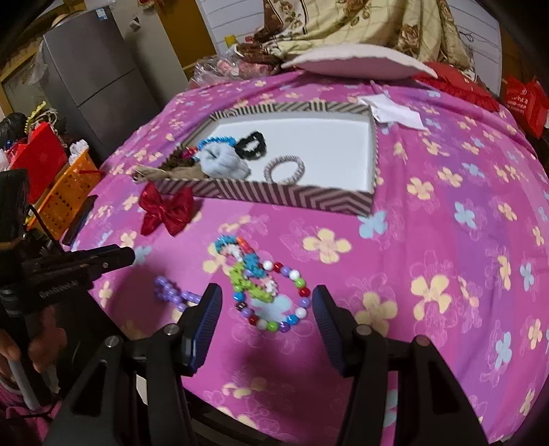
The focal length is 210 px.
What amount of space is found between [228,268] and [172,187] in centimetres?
16.9

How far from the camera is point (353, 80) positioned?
46.6 centimetres

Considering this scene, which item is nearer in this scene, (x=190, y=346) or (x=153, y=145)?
(x=190, y=346)

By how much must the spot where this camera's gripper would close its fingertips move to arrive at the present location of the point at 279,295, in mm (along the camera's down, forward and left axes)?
(18, 55, -12)

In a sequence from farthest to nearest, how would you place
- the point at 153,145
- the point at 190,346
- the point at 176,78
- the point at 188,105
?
the point at 176,78
the point at 188,105
the point at 153,145
the point at 190,346

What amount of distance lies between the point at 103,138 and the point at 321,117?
1.354 m

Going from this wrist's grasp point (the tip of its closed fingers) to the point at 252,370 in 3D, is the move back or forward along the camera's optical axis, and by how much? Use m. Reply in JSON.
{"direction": "forward", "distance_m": 0.021}

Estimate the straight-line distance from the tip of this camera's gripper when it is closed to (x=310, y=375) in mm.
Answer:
83

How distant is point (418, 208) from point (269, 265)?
0.180 metres

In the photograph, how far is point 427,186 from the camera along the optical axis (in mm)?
204

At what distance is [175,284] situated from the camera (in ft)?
0.720

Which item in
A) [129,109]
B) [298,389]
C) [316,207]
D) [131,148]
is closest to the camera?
[298,389]

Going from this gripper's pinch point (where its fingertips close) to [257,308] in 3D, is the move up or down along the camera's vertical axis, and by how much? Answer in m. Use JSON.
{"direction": "down", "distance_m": 0.030}

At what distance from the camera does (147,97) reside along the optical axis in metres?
1.139

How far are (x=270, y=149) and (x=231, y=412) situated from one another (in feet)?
1.135

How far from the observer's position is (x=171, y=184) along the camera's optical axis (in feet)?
0.948

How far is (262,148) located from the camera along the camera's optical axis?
30.8 cm

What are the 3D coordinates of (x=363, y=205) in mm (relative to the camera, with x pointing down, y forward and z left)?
(-29, 191, -98)

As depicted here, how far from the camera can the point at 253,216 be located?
246 millimetres

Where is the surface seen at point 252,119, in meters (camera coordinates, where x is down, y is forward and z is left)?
(-0.243, 0.395, 0.026)

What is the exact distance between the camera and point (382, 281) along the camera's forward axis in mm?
161

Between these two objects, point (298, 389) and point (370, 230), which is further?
point (370, 230)

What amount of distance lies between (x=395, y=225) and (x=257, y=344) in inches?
6.71

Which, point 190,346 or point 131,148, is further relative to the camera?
point 131,148

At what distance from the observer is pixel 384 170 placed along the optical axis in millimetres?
237

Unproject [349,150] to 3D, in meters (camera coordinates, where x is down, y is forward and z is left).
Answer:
(-0.123, 0.272, -0.124)

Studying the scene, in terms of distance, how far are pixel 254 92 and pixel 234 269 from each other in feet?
1.754
